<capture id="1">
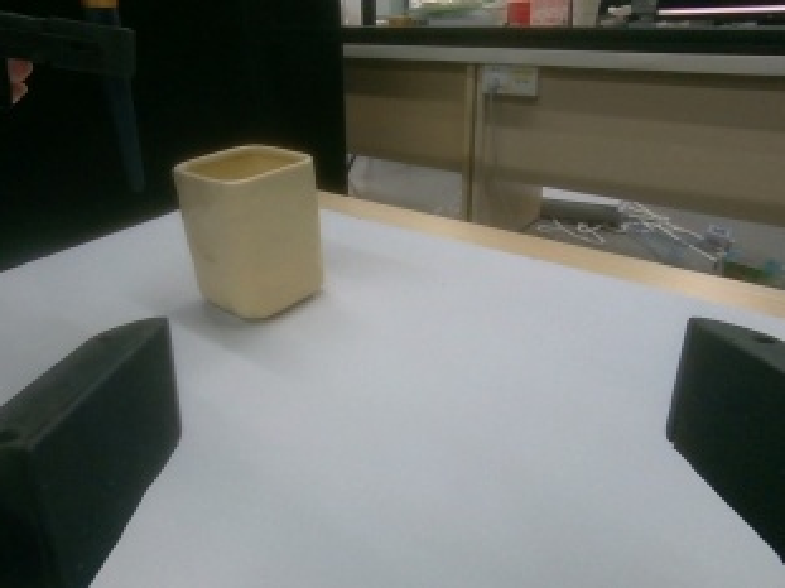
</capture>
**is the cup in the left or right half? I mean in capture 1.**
Left.

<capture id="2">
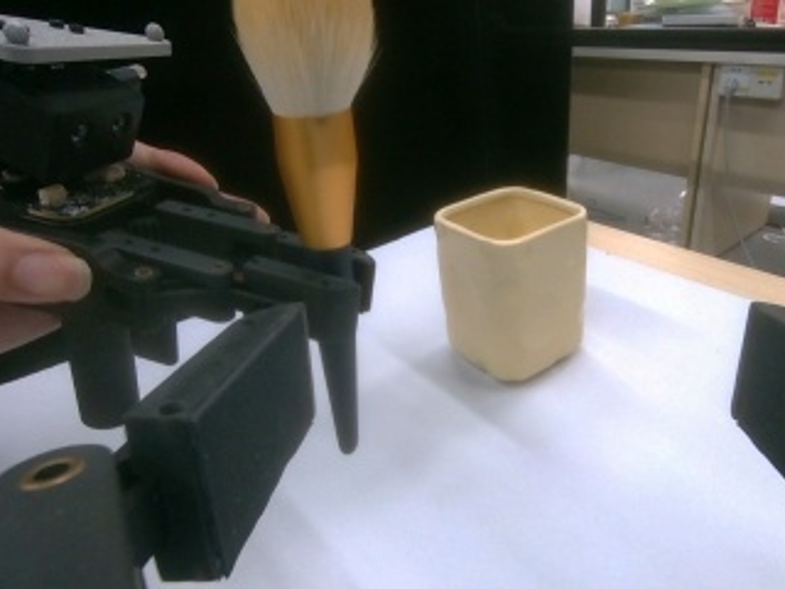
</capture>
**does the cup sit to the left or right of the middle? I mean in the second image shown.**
Right.

